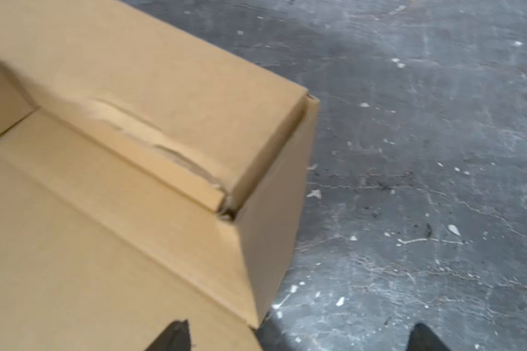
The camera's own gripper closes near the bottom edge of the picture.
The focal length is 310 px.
Operator: The box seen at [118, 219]: left or right of the hand?
A: left
B: right
Robot: A
Operator: Tool tip moves 90mm along its heading. Still short of the box afterwards?
A: Yes
B: No
Robot: A
